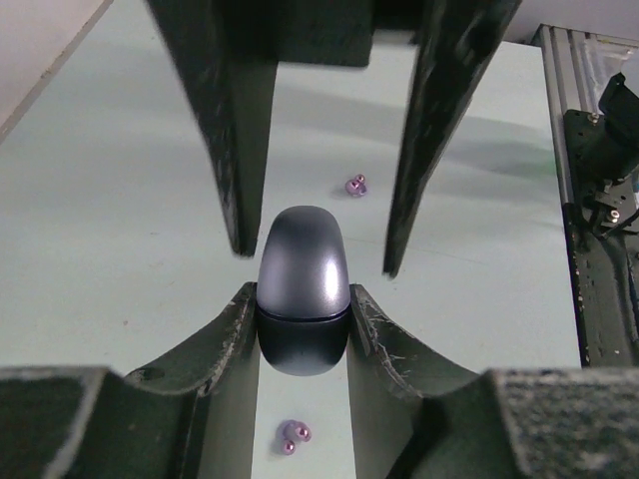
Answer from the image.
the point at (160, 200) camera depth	20 in
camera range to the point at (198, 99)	5 in
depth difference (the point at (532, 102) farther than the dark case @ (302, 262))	20 in
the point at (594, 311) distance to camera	18 in
